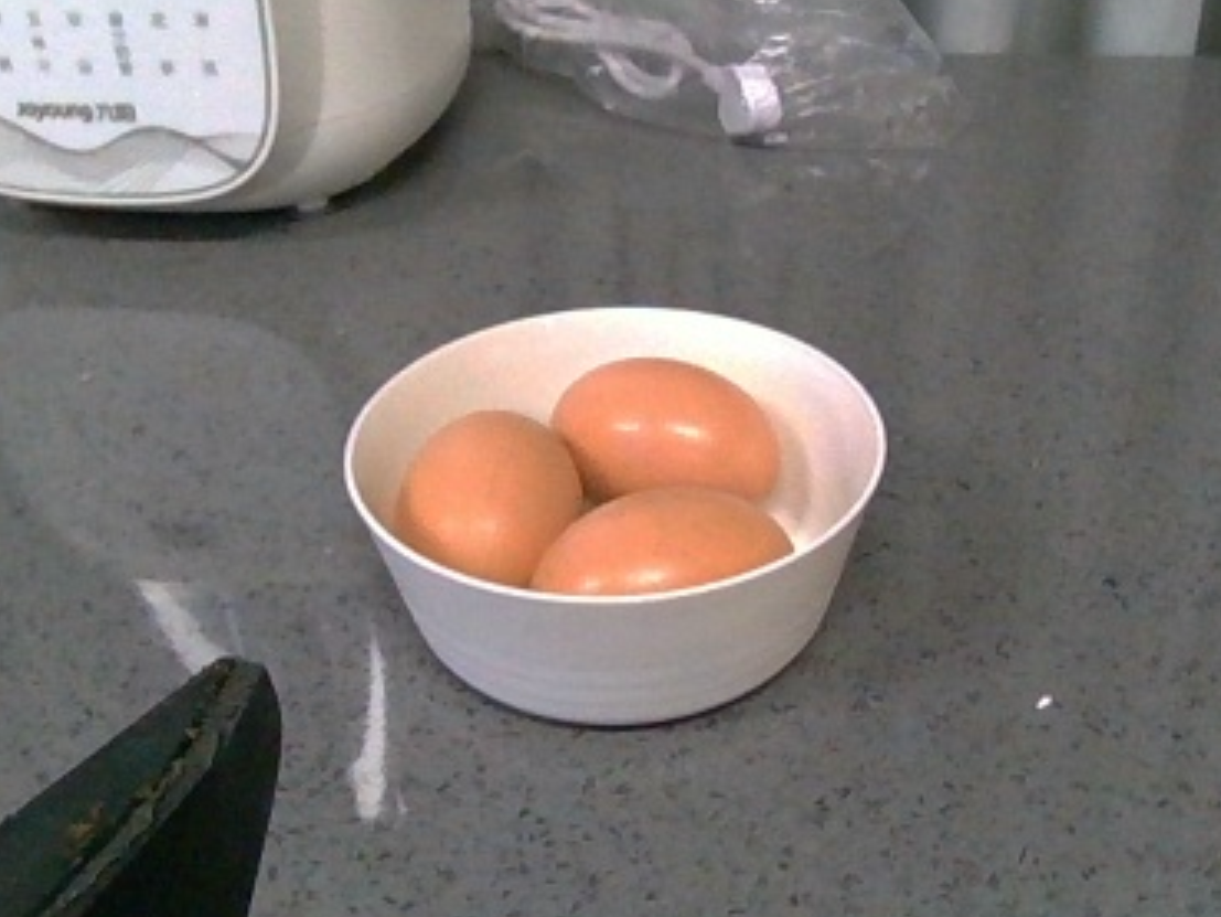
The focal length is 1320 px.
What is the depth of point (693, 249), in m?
0.50
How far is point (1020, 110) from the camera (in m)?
0.64
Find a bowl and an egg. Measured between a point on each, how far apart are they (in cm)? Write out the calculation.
Bowl: at (653, 657), depth ≈ 25.8 cm
Egg: at (653, 541), depth ≈ 26.5 cm
Difference in the image plane ≈ 2.2 cm
Depth difference = 26.5 - 25.8 = 0.7 cm
Straight-line distance = sqrt(difference in the image plane^2 + depth difference^2) = sqrt(2.2^2 + 0.7^2) = 2.3 cm
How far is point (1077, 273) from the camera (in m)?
0.47
